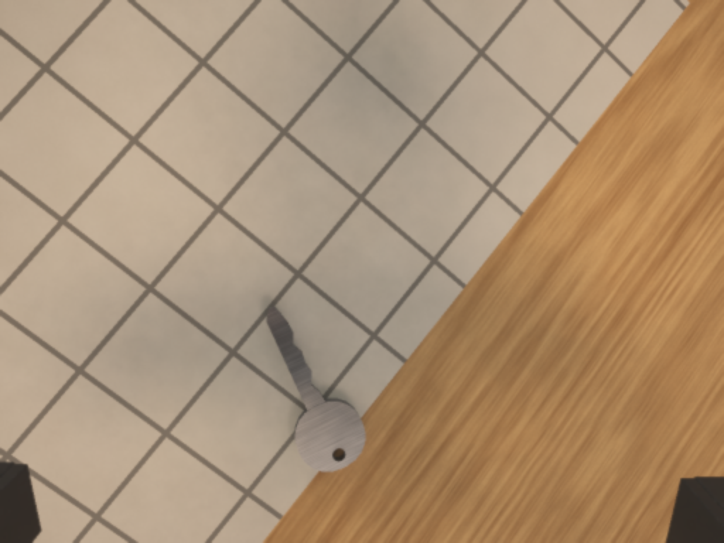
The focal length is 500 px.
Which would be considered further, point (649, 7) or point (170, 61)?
point (649, 7)

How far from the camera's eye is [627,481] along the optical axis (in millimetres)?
170

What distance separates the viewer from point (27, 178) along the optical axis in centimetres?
14.0

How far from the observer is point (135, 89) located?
143 mm

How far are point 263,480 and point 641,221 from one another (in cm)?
14.9

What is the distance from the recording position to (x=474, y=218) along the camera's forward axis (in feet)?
0.523

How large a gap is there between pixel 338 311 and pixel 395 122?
61 mm

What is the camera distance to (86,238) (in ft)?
0.467

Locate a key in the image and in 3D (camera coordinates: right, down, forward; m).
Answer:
(320, 413), at (-0.012, 0.043, 0.149)

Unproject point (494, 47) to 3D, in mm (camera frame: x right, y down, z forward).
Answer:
(42, -71, 159)

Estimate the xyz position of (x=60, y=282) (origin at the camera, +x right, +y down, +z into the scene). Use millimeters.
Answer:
(-86, 3, 141)

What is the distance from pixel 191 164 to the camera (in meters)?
0.146

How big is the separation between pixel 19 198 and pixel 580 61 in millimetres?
176

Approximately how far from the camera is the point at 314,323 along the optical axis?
152 millimetres

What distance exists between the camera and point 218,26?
14.6 centimetres

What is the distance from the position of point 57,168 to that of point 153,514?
4.06 inches

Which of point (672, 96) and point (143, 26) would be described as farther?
point (672, 96)
